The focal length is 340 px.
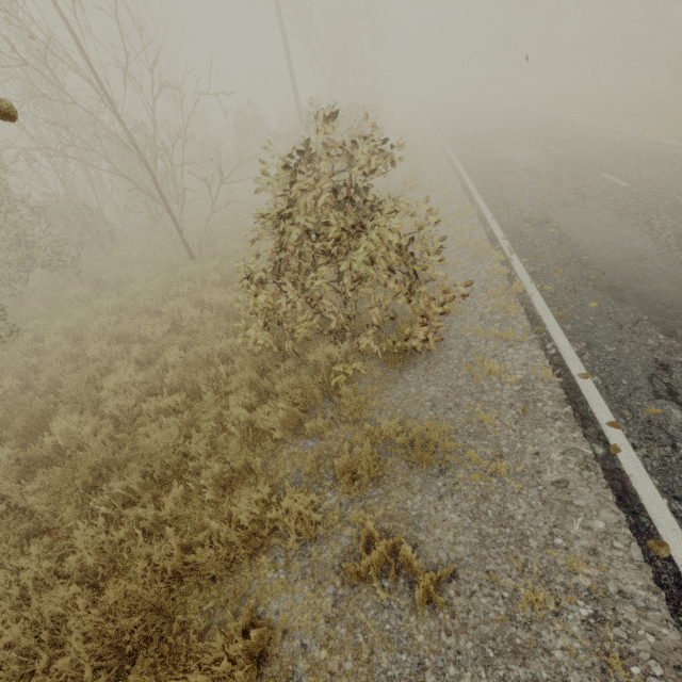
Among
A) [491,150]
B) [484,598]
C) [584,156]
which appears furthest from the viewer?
[491,150]

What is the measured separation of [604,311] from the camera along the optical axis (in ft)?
17.3

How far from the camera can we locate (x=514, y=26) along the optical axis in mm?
34438

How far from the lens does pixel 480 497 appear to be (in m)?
3.55

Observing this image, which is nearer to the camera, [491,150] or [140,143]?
[140,143]

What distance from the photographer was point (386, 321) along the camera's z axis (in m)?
6.14

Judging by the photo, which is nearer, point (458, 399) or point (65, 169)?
point (458, 399)

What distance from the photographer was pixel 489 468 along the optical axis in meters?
3.78

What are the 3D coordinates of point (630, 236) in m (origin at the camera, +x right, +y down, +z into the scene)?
(5.92, -2.15, 6.98)

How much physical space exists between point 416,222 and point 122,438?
217 inches

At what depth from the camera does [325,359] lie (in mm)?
5004

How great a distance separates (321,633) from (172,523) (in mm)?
2214

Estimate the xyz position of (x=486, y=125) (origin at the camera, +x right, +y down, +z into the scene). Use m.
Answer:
(9.30, -13.80, 21.81)

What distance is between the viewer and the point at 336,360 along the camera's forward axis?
16.1 feet

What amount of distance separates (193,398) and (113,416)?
1.28 meters

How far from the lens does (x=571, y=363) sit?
4605mm

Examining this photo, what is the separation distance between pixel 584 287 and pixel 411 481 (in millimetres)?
4723

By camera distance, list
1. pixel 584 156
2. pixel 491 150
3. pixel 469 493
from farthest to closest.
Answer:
pixel 491 150
pixel 584 156
pixel 469 493

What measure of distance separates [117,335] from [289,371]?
418cm

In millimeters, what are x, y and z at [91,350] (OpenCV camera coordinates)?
(-4755, 172, 6488)

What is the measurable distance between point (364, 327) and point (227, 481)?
309 cm

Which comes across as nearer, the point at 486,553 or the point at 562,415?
the point at 486,553
